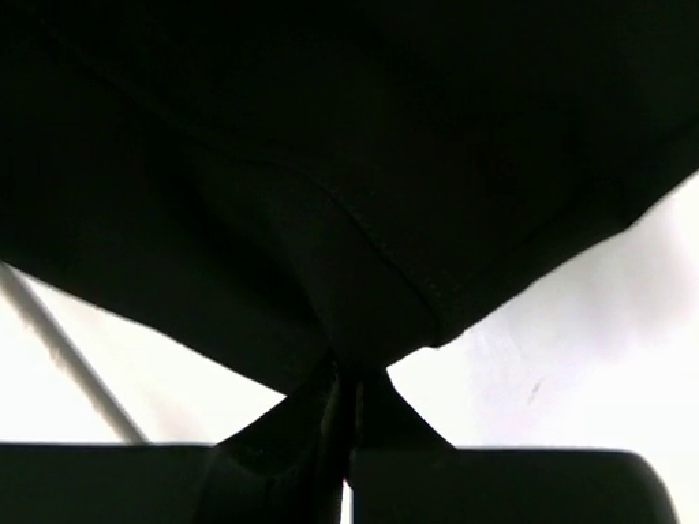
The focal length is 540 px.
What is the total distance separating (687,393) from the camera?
0.773 feet

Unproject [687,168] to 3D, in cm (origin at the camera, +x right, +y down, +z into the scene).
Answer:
(12.4, -3.4, 19.0)

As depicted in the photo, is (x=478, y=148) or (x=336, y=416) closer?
(x=336, y=416)

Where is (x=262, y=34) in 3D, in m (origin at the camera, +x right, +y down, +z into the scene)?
(-0.030, -0.080, 0.193)

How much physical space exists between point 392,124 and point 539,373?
0.459ft

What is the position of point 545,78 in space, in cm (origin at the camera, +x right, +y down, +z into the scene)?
(6.9, -6.5, 18.7)

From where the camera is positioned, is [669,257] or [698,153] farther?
[669,257]

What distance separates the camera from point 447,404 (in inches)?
10.78

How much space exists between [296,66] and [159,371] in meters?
0.205

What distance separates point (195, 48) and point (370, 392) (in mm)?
150

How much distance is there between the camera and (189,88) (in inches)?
7.75

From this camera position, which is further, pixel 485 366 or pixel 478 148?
pixel 485 366

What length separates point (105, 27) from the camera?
19.5cm

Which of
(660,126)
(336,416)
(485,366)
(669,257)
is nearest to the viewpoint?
(336,416)

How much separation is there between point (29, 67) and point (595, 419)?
0.283 meters

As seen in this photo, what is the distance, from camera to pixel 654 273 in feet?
0.703

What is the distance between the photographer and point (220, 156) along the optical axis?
0.197 m

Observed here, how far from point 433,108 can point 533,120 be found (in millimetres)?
36

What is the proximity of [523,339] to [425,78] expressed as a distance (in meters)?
0.126

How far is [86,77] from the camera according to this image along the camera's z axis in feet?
0.654

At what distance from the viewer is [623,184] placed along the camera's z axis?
0.637ft

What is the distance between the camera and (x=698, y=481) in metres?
0.256

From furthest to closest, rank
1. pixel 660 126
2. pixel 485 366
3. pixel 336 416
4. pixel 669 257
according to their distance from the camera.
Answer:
pixel 485 366 > pixel 669 257 > pixel 660 126 > pixel 336 416
